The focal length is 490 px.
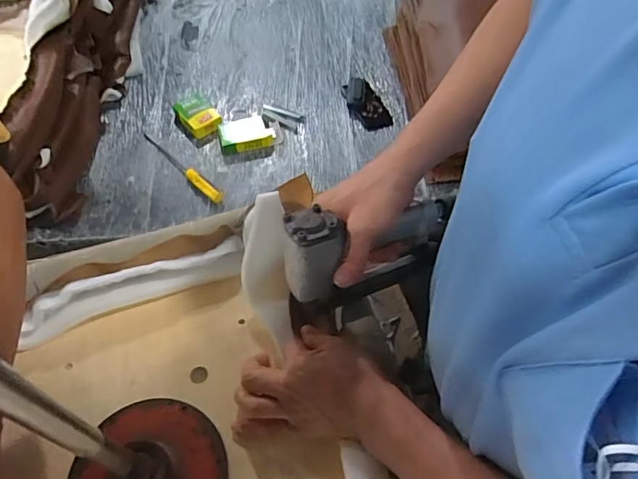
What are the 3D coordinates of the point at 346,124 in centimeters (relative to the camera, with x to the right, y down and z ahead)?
(6.9, -29.2, 123.4)

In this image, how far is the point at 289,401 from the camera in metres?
0.460

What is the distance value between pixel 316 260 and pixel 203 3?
1.309 meters

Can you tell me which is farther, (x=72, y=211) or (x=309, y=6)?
(x=309, y=6)

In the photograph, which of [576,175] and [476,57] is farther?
[476,57]

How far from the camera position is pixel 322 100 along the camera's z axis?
50.26 inches

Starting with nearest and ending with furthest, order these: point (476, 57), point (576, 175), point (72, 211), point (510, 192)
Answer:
point (576, 175) → point (510, 192) → point (476, 57) → point (72, 211)

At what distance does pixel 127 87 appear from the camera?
1.280 m

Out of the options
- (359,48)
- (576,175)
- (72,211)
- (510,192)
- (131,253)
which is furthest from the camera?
(359,48)

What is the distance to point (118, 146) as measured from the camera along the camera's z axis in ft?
3.863

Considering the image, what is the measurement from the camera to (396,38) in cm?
136.3

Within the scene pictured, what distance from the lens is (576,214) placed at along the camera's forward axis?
0.750ft

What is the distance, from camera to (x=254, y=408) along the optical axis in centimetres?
47.4

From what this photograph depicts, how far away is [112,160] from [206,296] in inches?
28.06

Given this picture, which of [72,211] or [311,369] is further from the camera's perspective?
[72,211]

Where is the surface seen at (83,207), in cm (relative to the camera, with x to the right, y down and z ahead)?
(-50.9, -7.0, 104.7)

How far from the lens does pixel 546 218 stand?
0.246 meters

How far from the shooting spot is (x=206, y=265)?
59.0cm

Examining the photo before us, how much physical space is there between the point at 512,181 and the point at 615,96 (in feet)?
0.224

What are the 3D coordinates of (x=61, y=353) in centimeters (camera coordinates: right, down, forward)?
(-28.6, 12.6, 53.9)

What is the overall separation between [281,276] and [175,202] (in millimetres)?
587

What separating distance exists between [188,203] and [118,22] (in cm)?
62.1

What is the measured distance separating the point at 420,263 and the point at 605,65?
357 mm
